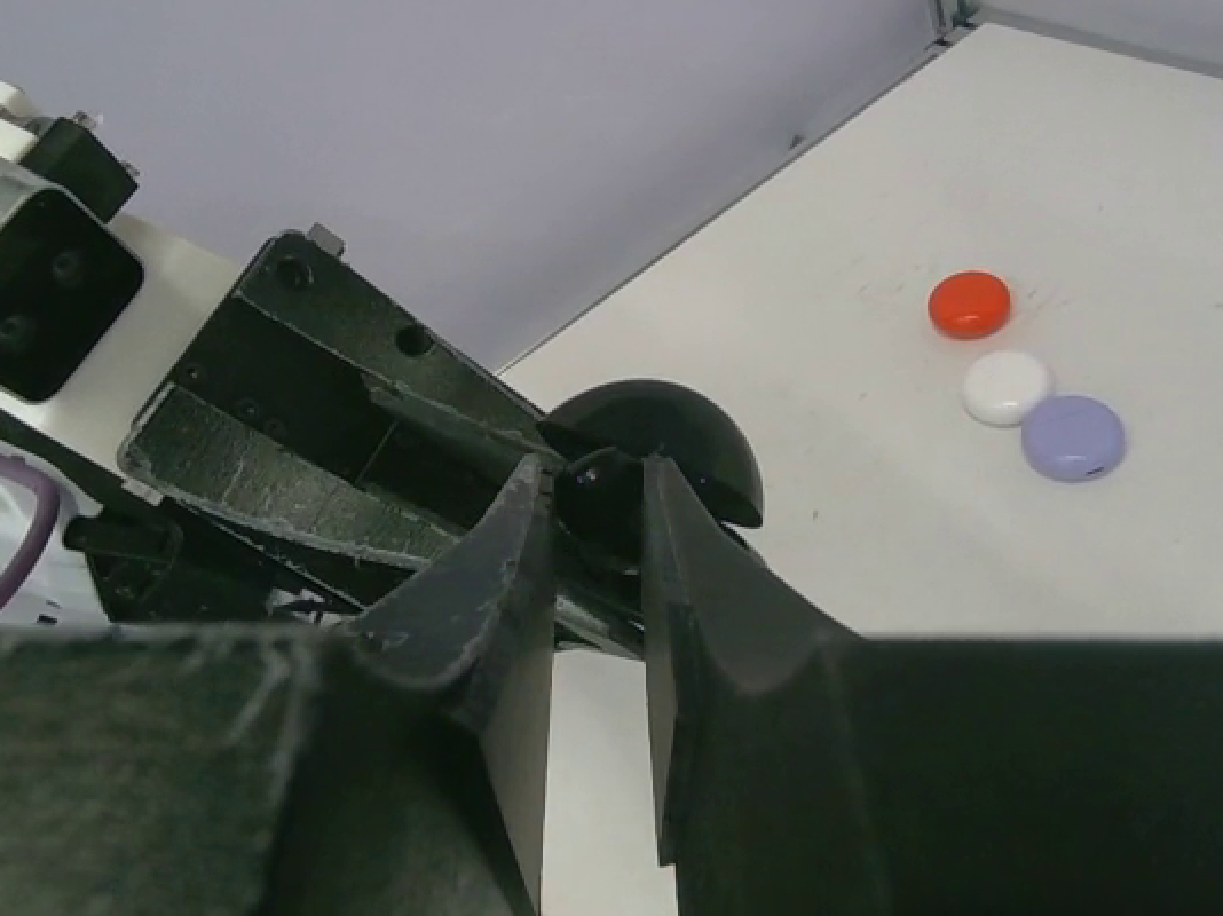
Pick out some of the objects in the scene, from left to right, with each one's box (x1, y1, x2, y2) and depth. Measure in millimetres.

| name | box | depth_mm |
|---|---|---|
| red round disc | [928, 270, 1012, 339] | 554 |
| white round disc | [962, 350, 1054, 426] | 507 |
| purple round disc | [1021, 396, 1127, 483] | 469 |

